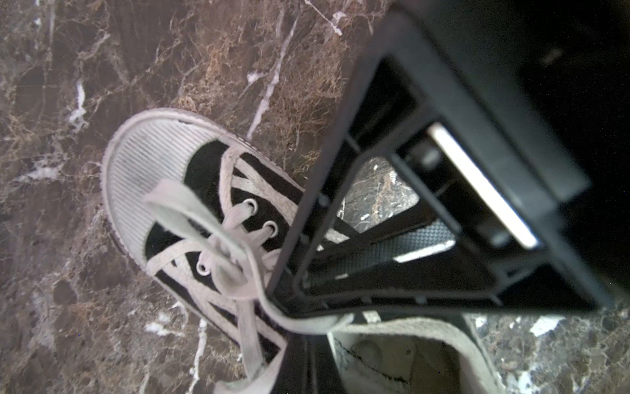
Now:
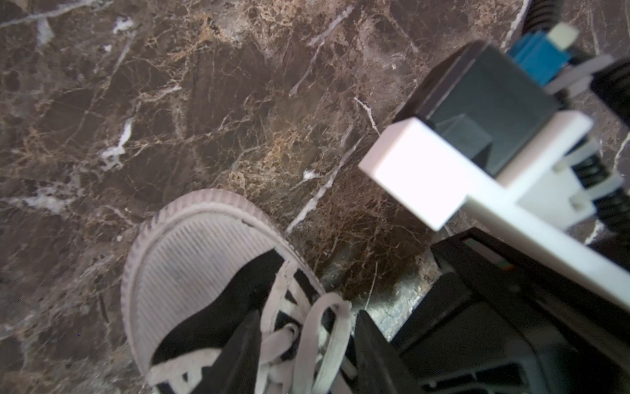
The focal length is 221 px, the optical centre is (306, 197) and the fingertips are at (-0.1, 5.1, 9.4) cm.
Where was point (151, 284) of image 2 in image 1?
[121, 195]
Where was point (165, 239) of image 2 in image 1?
[117, 154]
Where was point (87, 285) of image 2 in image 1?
[98, 230]
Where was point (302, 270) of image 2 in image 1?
[250, 153]
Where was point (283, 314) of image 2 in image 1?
[236, 189]
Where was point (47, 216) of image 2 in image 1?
[49, 183]
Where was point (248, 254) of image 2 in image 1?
[191, 147]
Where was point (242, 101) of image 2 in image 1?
[168, 26]
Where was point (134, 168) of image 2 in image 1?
[98, 122]
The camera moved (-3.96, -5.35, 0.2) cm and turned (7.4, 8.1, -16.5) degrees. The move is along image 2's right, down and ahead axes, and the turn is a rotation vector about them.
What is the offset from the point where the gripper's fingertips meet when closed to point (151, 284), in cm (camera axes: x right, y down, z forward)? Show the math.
In image 1: (121, 195)
Lens distortion: small
Without the rotation = (121, 195) rotated by (-7.4, -8.1, 16.5) degrees = (68, 160)
Shift in y = 160 - 284 = -124 px
Pixels from centre = 160 - 197 = -37 px
Depth = (focal length · move down - pixels from centre · move ahead) / shift = (221 · (-5.35) - (-37) · 0.2) / (-124) = (-1182.35 - (-7.4)) / (-124) = -1174.95 / (-124) = 9.5 cm
Right of the camera ≈ -6.6 cm
Down from the camera ≈ 3.5 cm
From the fingertips = (right, down, depth) - fingertips = (-6.6, 3.5, 9.5) - (-0.1, 5.1, 9.4) = (-6.5, -1.6, 0.1) cm
Would the fingertips close on that exact spot? no
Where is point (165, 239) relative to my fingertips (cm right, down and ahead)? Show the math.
In image 1: (117, 154)
Lens distortion: small
Without the rotation = (117, 154) rotated by (-7.4, -8.1, 16.5) degrees = (83, 117)
Shift in y = 117 - 239 = -122 px
Pixels from centre = 117 - 197 = -80 px
Depth = (focal length · move down - pixels from centre · move ahead) / shift = (221 · (-5.35) - (-80) · 0.2) / (-122) = (-1182.35 - (-16)) / (-122) = -1166.35 / (-122) = 9.6 cm
Right of the camera = (x - centre x) · depth / focal length = (165 - 306) · 9.6 / 221 = -6.1 cm
Down from the camera = (y - centre y) · depth / focal length = (239 - 197) · 9.6 / 221 = 1.8 cm
From the fingertips = (right, down, depth) - fingertips = (-6.1, 1.8, 9.6) - (-0.1, 5.1, 9.4) = (-6.0, -3.3, 0.2) cm
Would the fingertips close on that exact spot? no
